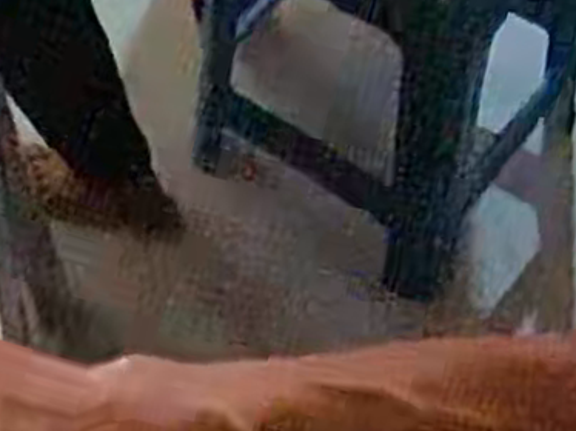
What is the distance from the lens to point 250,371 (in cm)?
45.4

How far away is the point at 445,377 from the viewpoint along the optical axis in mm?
461

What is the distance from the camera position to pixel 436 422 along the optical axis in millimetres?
459

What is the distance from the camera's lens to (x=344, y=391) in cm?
45.0

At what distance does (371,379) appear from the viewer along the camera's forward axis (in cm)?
46.0

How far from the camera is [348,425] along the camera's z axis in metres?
0.454

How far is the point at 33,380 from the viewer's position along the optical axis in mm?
428

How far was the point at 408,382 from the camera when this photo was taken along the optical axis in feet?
1.508

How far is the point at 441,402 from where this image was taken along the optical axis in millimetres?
458
